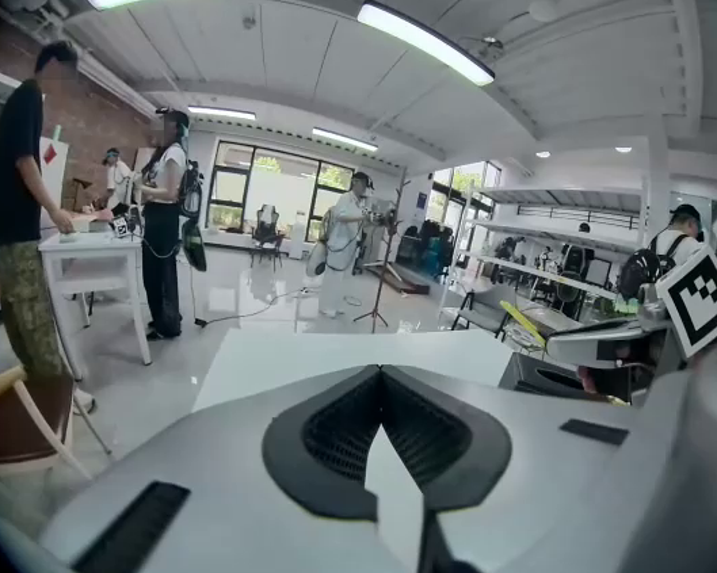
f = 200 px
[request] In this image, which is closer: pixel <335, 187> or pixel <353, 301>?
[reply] pixel <353, 301>
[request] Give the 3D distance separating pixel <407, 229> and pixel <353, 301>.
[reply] around 314 centimetres
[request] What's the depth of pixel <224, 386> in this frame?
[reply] around 30 centimetres
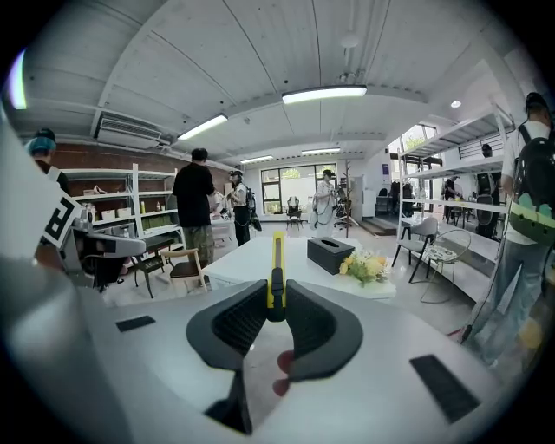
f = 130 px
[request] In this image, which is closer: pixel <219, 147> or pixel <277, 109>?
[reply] pixel <277, 109>
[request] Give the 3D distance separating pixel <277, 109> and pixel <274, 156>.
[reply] around 270 centimetres
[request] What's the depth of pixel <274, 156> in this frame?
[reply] around 487 centimetres
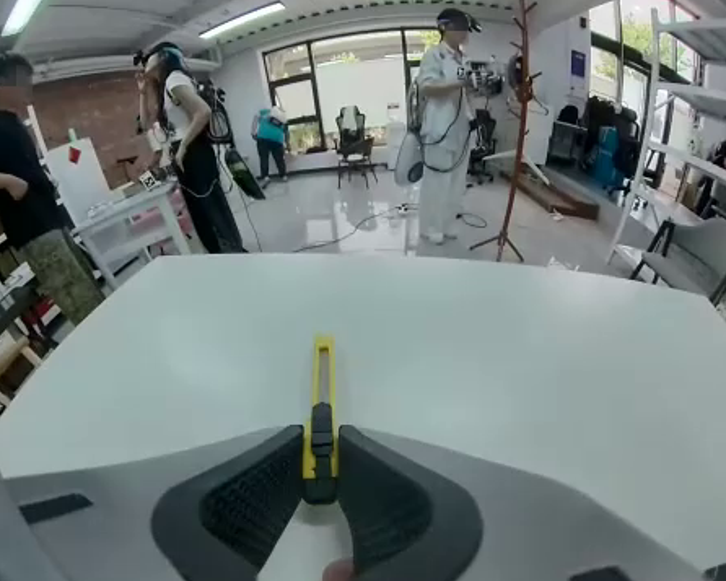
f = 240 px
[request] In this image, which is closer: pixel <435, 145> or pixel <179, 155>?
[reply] pixel <179, 155>
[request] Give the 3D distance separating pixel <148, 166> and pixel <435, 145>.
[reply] around 339 centimetres
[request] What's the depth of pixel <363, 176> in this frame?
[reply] around 376 centimetres
